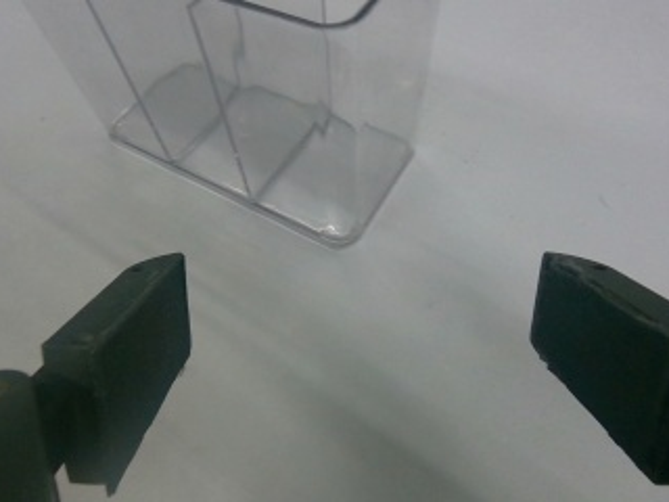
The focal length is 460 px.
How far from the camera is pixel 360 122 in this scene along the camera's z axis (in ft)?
0.384

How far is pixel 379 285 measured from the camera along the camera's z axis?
0.512 feet

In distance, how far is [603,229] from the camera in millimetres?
164

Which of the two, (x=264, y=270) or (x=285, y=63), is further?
(x=264, y=270)

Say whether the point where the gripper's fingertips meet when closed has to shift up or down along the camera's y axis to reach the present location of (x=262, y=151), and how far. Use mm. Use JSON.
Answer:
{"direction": "up", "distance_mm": 37}

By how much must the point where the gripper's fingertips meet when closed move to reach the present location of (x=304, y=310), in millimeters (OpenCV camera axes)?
(-15, 14, 40)

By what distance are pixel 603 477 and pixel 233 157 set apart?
145 mm

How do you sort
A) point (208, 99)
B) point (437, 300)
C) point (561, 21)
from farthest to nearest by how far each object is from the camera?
point (561, 21), point (437, 300), point (208, 99)

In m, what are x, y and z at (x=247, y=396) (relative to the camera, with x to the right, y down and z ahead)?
(-0.027, 0.045, 0.139)

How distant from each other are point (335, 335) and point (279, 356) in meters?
0.019

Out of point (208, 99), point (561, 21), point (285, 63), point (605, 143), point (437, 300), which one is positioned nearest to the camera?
point (285, 63)

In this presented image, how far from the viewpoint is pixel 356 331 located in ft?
0.485

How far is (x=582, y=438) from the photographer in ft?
0.423

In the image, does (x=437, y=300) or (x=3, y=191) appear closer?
(x=437, y=300)

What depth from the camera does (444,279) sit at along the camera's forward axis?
156 millimetres

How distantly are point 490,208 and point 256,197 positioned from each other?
0.087m

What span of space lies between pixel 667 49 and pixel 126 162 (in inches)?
9.77

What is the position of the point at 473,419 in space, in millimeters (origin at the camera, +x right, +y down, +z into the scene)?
(40, 49, 133)

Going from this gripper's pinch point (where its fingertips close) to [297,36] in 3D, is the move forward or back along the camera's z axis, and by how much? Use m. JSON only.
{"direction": "back", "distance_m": 0.017}

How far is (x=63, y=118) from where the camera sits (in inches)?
8.18

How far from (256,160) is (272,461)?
9.2 centimetres

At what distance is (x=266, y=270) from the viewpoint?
16.1 centimetres

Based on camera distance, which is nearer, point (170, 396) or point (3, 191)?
point (170, 396)

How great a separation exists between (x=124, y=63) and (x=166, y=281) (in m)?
0.094

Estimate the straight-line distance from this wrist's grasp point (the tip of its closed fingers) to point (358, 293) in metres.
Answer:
0.043

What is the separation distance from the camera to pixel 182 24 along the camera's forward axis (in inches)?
4.37

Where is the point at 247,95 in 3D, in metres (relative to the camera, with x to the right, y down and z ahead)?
(-0.023, -0.042, 0.121)
